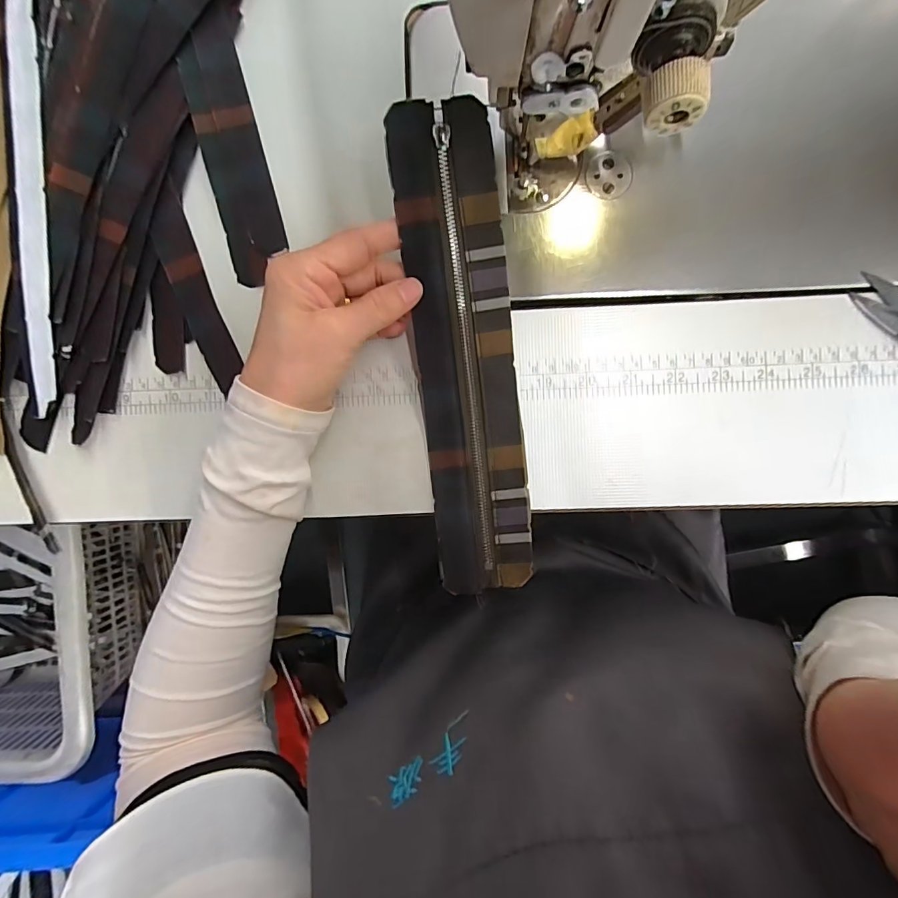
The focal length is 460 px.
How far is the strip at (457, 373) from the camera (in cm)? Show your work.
Endpoints: (434, 103), (497, 587)
Real size ≈ 27.2 cm
Size in the image = √((497 - 434)² + (587 - 103)²) = 488 px
Distance = focal length · real size / size in the image = 460 · 27.2 / 488 = 25.6 cm
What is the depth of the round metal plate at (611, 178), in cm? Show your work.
Endpoints: (608, 150), (608, 200)
Real size ≈ 3.0 cm
Size in the image = 200 - 150 = 50 px
Distance = focal length · real size / size in the image = 460 · 3.0 / 50 = 27.6 cm
